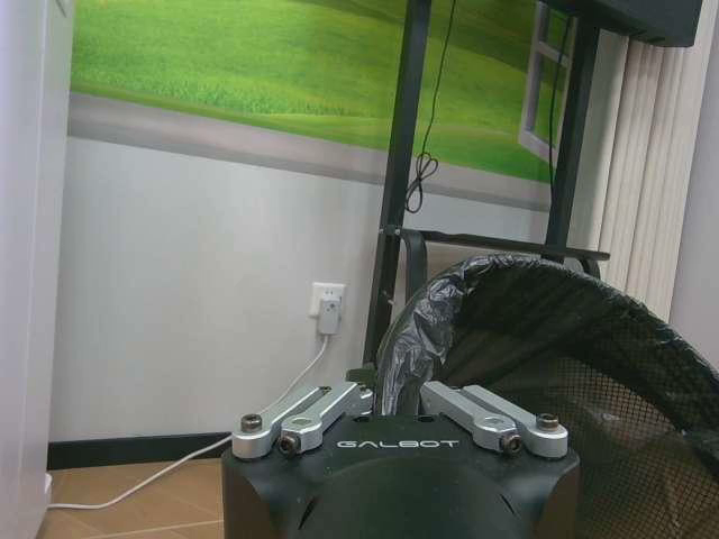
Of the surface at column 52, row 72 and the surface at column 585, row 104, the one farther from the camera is the surface at column 585, row 104.
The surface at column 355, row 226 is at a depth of 1106 mm.
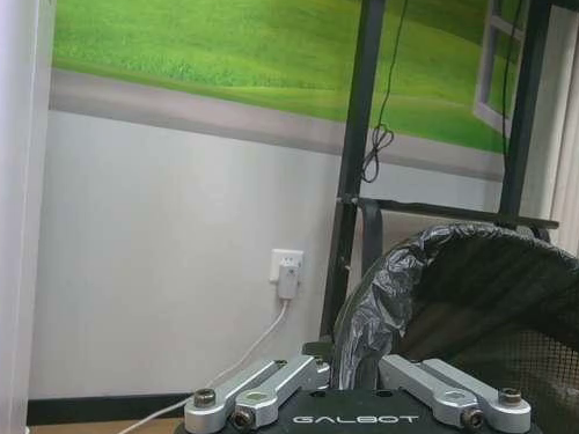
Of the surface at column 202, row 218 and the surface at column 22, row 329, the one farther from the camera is the surface at column 202, row 218.
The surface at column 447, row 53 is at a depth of 1280 mm.
